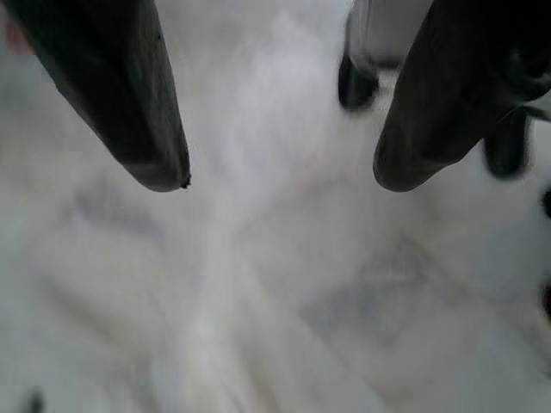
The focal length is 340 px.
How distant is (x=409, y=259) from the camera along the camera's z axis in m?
0.602

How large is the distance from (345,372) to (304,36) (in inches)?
23.31

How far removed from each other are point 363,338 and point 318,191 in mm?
269

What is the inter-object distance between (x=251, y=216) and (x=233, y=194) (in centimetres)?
5.1

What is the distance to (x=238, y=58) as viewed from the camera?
0.623 m

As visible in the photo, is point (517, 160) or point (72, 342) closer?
point (517, 160)

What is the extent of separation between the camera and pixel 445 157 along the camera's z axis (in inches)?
3.00

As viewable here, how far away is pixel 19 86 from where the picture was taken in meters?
0.845

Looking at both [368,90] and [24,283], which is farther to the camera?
[24,283]

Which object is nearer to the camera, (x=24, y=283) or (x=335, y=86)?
(x=335, y=86)

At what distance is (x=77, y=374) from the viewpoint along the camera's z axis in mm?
794

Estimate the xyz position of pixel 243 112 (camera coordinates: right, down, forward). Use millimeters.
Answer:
(-61, -178, 623)

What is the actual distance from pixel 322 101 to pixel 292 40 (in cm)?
11.9

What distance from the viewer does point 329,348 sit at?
1.989ft

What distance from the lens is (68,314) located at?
0.811 meters

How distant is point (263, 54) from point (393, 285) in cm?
46.8

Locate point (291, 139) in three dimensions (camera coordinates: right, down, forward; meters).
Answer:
(0.026, -0.126, 0.613)

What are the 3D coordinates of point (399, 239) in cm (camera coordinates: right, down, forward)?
(21.7, 5.0, 60.8)

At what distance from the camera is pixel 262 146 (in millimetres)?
619

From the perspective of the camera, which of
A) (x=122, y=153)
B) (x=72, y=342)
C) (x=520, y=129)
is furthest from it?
(x=72, y=342)

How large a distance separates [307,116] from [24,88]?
0.727 m

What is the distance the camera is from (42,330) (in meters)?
0.828

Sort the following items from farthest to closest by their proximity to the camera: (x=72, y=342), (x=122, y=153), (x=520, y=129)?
(x=72, y=342) → (x=520, y=129) → (x=122, y=153)
